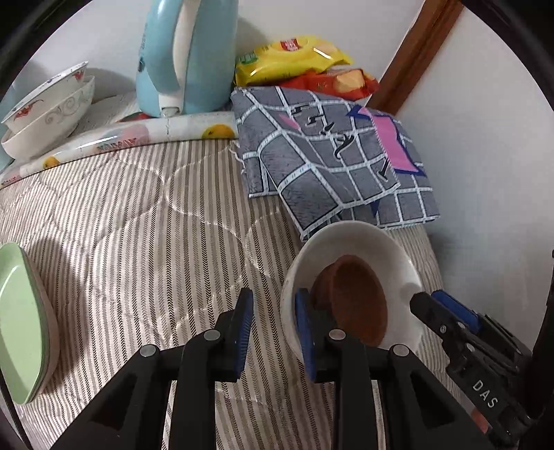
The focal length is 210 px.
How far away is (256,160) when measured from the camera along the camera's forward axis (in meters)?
0.196

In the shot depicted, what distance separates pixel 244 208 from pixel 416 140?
428 millimetres

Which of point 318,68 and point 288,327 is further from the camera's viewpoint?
point 318,68

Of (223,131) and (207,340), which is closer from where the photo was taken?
(207,340)

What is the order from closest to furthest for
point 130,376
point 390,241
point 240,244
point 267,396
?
point 130,376 < point 267,396 < point 390,241 < point 240,244

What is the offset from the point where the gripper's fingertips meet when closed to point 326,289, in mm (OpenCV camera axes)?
(35, -3, 4)

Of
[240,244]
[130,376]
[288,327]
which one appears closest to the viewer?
[130,376]

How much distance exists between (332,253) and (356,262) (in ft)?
0.067

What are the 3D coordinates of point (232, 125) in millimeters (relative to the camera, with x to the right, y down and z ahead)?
(-48, -134, 218)

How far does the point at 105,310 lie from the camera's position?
0.129 meters

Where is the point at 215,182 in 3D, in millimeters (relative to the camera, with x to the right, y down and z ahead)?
(-60, -60, 208)

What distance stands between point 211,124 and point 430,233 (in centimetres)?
45.5

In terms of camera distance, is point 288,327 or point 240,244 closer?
point 288,327

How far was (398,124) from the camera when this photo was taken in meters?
0.264

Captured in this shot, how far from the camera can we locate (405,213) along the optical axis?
239mm

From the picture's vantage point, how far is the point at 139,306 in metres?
0.140

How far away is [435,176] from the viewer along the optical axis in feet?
1.093

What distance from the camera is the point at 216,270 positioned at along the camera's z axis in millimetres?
171

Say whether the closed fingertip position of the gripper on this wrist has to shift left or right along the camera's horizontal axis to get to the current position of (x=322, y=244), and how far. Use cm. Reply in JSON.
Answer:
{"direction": "right", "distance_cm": 3.5}

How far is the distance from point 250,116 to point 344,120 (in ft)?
0.381

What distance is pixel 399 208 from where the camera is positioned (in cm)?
24.1

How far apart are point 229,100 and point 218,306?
0.915 feet

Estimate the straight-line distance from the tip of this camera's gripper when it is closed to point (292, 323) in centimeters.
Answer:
2.5

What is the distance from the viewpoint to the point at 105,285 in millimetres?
138

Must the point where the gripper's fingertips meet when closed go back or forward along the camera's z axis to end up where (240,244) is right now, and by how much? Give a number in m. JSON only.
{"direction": "forward", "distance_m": 0.057}

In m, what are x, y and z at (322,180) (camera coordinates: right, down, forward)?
(0.038, -0.047, 0.159)

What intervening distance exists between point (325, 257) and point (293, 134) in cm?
11.5
